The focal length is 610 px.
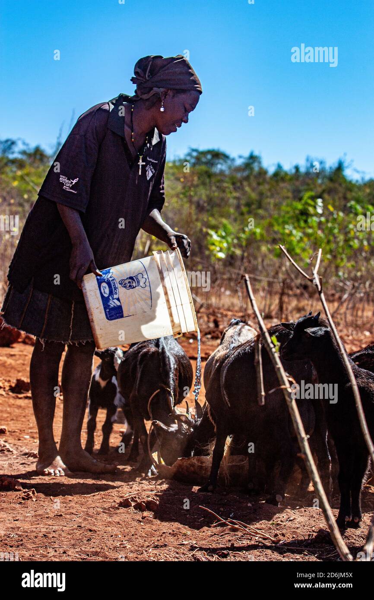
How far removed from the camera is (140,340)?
3855 millimetres

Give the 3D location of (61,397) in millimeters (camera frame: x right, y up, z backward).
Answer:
(-1553, -1210, -7566)

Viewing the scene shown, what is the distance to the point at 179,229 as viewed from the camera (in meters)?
12.1

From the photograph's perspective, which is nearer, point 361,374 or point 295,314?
point 361,374

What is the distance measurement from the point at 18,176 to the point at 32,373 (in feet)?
55.3

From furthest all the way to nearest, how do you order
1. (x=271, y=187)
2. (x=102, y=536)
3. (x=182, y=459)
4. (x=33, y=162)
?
(x=33, y=162) → (x=271, y=187) → (x=182, y=459) → (x=102, y=536)

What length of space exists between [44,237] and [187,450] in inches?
77.7

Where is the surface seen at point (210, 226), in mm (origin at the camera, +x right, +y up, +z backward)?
(552, 1717, -14281)

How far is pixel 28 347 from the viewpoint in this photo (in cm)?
918

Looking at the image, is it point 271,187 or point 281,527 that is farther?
point 271,187

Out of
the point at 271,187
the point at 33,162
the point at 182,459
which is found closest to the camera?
the point at 182,459

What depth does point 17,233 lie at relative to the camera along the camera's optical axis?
12.1 m

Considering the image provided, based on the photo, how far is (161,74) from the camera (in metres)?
3.92

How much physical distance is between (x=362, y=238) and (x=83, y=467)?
29.3 feet

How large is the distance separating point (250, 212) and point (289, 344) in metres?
14.3

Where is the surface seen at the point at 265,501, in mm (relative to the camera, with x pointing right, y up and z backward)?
(517, -1330, -4020)

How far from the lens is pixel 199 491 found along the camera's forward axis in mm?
4199

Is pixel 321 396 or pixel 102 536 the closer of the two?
pixel 102 536

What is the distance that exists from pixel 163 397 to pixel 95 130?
7.61 ft

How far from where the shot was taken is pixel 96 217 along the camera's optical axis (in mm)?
4090

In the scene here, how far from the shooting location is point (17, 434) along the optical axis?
5758 mm

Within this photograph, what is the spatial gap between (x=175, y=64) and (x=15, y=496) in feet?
9.56

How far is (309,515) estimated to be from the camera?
376 cm
